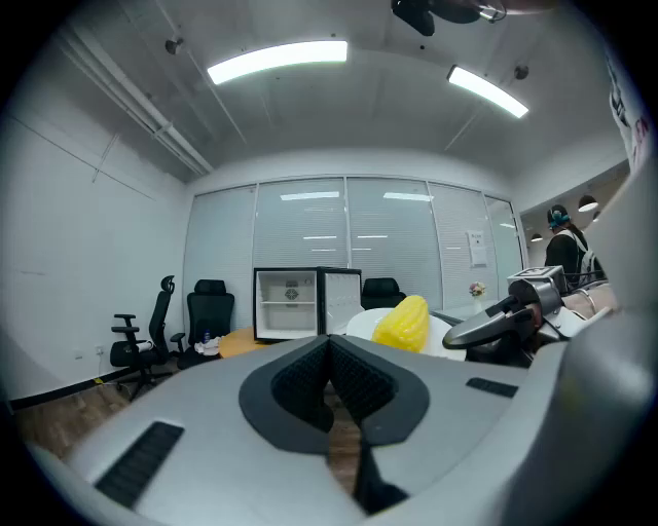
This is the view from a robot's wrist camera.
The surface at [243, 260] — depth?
The surface at [243, 260] appears at a camera distance of 1.57 meters.
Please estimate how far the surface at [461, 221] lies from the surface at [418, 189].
distance from the surface at [461, 221] to the surface at [418, 189] is roughly 0.70 meters
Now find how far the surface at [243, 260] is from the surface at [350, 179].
A string stretched from the surface at [350, 179] to the surface at [243, 260] would measure 1.52 meters.
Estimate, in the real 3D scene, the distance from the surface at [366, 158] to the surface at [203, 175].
As the crow flies, the surface at [366, 158] to the surface at [203, 175] is 2.33 meters.
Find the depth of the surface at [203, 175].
Along the camera's viewing axis, the surface at [203, 175] is 1.75 meters out.
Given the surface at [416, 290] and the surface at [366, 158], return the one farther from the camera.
Measured from the camera, the farther of the surface at [416, 290] and the surface at [366, 158] is the surface at [366, 158].
